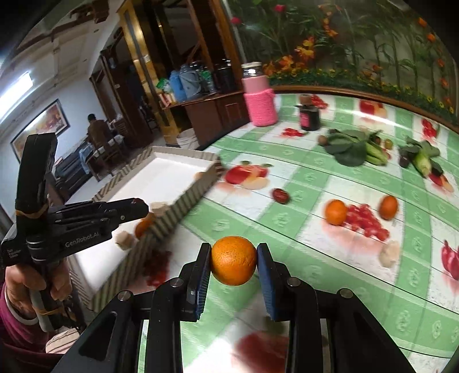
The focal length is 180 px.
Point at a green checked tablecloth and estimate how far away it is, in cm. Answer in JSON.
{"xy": [315, 258], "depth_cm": 17.0}
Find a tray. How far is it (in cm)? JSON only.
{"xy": [178, 172], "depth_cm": 35.9}
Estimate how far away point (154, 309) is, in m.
0.058
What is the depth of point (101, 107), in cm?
320.3
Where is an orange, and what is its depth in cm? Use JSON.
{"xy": [233, 260], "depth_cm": 10.5}
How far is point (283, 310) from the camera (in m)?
0.065
